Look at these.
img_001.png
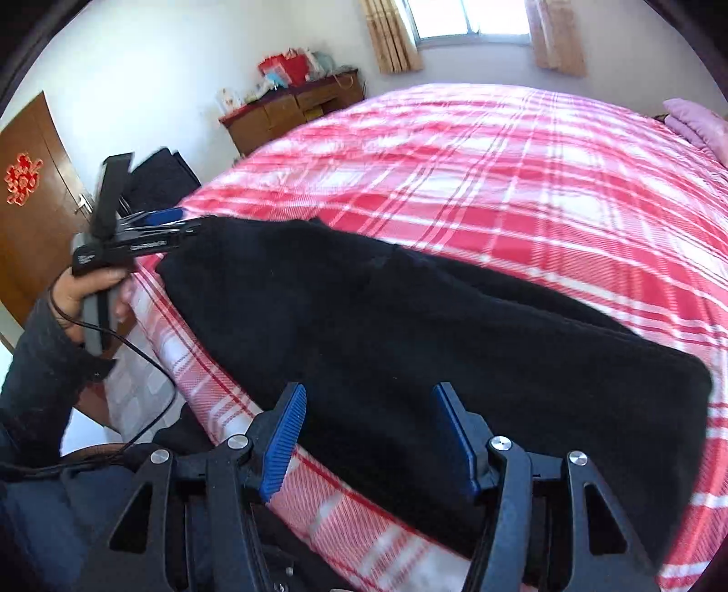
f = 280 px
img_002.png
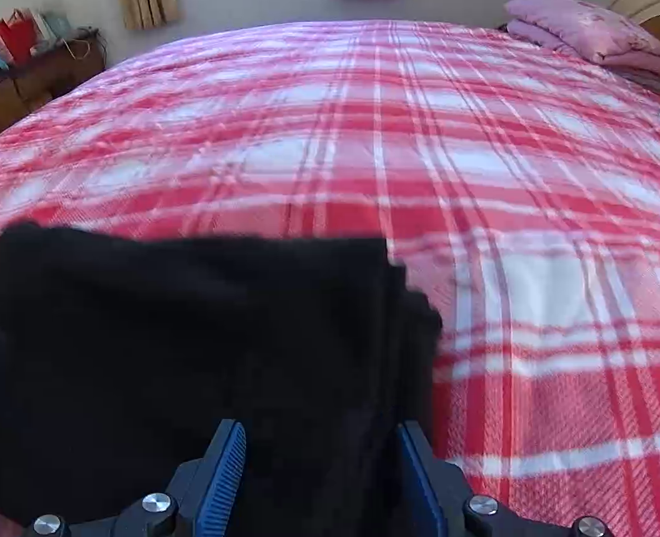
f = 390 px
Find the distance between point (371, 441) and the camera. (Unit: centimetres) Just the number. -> 11
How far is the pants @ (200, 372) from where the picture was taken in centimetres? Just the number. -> 13
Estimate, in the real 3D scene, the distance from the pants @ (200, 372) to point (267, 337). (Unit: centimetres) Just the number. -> 3
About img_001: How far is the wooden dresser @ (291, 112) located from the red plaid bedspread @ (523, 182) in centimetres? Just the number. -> 200
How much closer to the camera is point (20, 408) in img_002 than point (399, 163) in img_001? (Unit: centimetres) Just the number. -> 23
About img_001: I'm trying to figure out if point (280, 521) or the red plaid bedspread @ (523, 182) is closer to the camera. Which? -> point (280, 521)
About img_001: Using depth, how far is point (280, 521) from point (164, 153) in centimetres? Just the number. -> 231
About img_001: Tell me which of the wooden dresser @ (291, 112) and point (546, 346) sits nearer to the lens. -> point (546, 346)
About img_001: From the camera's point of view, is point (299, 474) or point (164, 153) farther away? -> point (164, 153)
